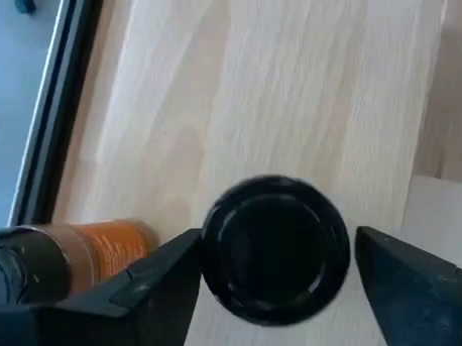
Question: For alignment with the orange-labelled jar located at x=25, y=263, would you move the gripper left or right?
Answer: Left, as far as I can tell.

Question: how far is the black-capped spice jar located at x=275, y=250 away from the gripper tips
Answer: Approximately 0.016 m.

